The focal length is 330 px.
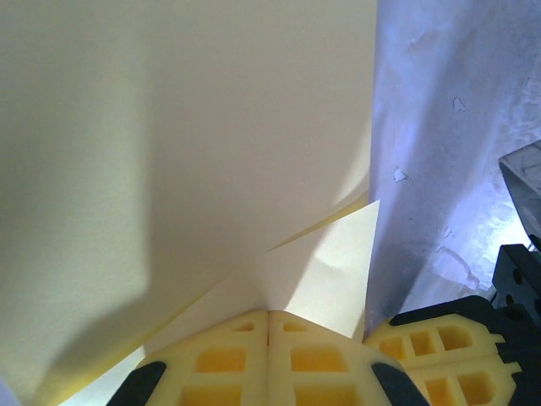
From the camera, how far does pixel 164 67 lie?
5.7 cm

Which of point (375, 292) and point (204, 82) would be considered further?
point (375, 292)

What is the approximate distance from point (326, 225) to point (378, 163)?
31 millimetres

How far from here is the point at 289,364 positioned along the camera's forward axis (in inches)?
2.52

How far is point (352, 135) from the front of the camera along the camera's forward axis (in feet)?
0.326

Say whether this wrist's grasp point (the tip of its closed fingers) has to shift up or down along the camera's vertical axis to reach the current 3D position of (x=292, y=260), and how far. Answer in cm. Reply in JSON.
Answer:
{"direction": "up", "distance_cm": 1.9}

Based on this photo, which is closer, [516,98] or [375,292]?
[375,292]

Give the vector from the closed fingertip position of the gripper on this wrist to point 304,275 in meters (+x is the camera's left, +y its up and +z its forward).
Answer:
(-0.011, 0.013, 0.007)

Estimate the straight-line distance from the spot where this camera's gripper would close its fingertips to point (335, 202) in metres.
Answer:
0.042

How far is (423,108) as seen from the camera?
0.126m

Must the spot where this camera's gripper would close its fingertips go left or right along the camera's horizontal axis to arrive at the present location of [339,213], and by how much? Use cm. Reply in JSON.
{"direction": "right", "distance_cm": 2.3}

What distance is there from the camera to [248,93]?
0.070m

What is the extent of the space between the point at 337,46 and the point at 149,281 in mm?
72

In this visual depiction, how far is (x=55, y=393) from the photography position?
0.059 m

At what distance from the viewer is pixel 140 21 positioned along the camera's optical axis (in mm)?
53

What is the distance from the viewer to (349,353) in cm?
6.7

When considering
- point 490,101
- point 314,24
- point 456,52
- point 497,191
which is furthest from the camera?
point 497,191

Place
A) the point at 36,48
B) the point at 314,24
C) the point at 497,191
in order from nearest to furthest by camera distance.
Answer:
the point at 36,48, the point at 314,24, the point at 497,191

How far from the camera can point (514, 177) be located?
97 mm

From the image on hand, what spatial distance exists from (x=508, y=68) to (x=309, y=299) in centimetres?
17.8

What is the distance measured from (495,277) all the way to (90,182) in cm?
17.4

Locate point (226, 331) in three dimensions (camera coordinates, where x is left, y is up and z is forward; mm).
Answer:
(9, -29, 78)

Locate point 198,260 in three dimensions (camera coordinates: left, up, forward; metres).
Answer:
(0.015, -0.012, 0.073)

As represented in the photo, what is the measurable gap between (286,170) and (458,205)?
14.6 cm

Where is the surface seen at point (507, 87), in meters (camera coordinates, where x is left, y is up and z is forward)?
(-0.140, 0.068, 0.190)

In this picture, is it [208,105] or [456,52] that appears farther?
[456,52]

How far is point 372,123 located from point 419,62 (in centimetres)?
3.3
